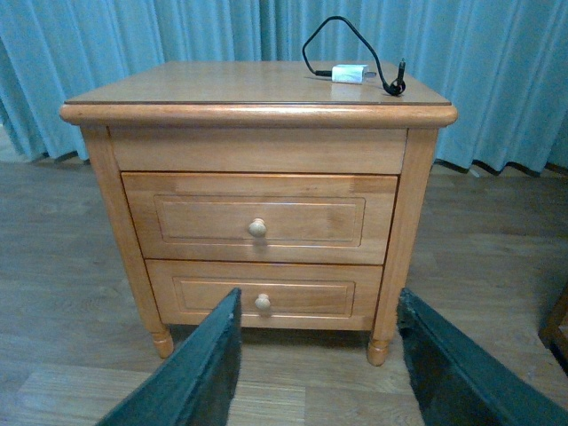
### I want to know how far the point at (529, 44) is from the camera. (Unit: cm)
The depth is 113.6 centimeters.

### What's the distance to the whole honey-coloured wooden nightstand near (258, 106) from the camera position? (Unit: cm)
It's about 42.0 centimeters away.

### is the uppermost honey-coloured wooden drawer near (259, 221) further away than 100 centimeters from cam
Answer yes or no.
no

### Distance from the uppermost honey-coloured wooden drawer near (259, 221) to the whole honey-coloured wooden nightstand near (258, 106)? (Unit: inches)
~6.2 inches

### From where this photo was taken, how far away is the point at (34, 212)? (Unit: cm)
It's about 119.2 centimeters away.

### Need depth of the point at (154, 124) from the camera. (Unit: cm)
Looks like 43.7 centimeters.

